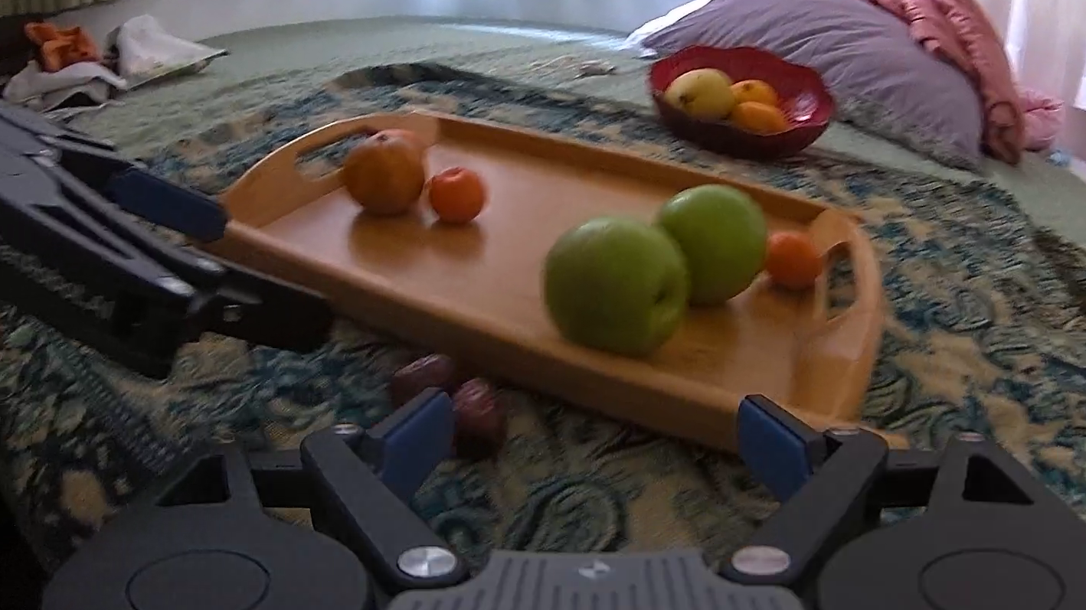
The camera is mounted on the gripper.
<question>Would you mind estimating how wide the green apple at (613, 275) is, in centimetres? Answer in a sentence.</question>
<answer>Side to side, the width of the green apple at (613, 275) is about 5.6 cm.</answer>
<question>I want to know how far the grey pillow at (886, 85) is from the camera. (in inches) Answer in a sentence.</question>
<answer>The grey pillow at (886, 85) sits 32.6 in from the camera.</answer>
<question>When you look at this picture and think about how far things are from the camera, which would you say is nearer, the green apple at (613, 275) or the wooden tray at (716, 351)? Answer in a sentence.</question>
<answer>Of the green apple at (613, 275) and the wooden tray at (716, 351), nearest the camera position is the green apple.</answer>
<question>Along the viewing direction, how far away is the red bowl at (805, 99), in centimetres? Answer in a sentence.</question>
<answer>From the lens, the red bowl at (805, 99) is about 62.3 cm away.</answer>
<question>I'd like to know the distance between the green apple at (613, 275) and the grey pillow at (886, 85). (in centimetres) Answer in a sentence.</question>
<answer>The green apple at (613, 275) and the grey pillow at (886, 85) sit about 83.1 cm from each other.</answer>
